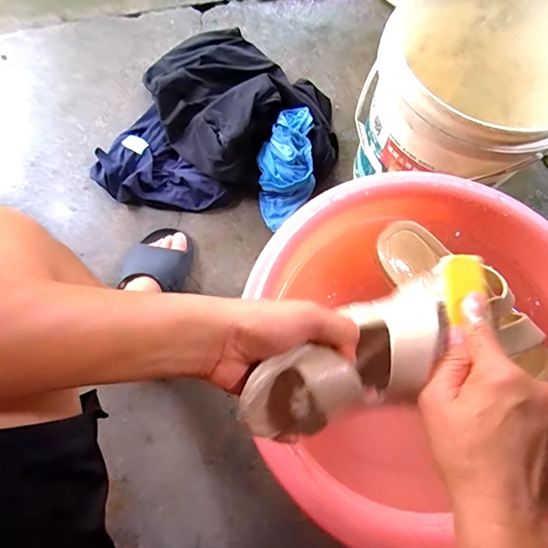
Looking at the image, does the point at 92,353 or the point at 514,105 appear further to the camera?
the point at 514,105

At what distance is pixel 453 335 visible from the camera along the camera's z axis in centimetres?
34.7

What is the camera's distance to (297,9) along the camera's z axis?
1076 millimetres

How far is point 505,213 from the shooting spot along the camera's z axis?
0.571 meters

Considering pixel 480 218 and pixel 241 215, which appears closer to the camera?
pixel 480 218

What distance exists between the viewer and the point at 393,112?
2.231 ft

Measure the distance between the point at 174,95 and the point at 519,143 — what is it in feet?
2.135

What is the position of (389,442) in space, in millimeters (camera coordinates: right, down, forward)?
(167, 243, 629)

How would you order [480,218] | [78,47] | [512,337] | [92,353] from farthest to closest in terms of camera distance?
1. [78,47]
2. [480,218]
3. [512,337]
4. [92,353]

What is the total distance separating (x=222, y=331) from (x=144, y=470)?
0.575 metres

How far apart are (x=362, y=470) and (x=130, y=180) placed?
26.48 inches

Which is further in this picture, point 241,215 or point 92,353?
point 241,215

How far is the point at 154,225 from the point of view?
898mm

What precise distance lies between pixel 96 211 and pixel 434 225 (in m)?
0.664

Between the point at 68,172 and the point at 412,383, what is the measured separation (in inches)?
34.02

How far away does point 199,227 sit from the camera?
2.944ft

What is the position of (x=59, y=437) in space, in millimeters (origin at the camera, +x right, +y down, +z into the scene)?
(-193, 147, 391)

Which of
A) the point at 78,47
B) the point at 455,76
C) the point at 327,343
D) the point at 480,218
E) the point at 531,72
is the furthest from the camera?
the point at 78,47

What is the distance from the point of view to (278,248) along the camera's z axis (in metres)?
0.545

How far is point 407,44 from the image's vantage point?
2.520 feet

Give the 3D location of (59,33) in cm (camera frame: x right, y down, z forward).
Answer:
(-51.5, -57.8, 104.5)

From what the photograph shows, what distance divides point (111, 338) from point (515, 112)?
2.662ft

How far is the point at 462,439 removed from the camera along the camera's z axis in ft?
0.934
